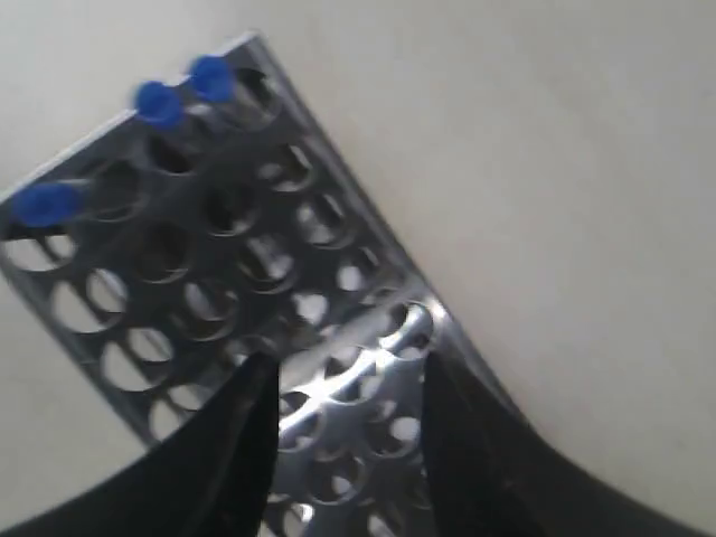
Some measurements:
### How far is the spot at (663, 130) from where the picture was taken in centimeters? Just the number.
31.1

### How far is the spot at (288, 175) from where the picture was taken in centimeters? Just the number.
19.4

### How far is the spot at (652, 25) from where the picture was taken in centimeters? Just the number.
30.7

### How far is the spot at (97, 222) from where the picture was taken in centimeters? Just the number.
18.1

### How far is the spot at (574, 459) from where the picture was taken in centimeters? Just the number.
31.1

